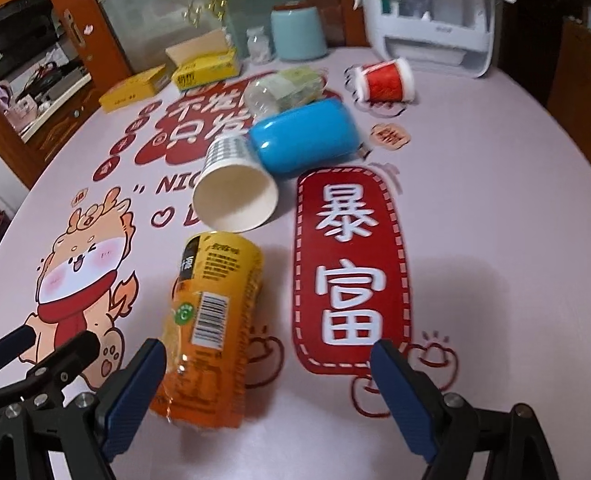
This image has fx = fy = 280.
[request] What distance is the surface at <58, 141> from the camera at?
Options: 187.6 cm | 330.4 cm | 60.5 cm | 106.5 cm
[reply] 106.5 cm
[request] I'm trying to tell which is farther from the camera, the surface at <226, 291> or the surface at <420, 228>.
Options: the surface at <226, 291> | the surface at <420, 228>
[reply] the surface at <420, 228>
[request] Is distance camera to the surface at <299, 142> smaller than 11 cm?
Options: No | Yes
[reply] No
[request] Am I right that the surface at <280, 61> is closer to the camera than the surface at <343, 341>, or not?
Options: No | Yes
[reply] No
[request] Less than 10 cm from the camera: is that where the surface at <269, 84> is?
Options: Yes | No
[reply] No
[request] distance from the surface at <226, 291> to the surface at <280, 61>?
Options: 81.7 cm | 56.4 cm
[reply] 56.4 cm
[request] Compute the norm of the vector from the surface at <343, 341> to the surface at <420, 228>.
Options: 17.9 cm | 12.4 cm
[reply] 12.4 cm
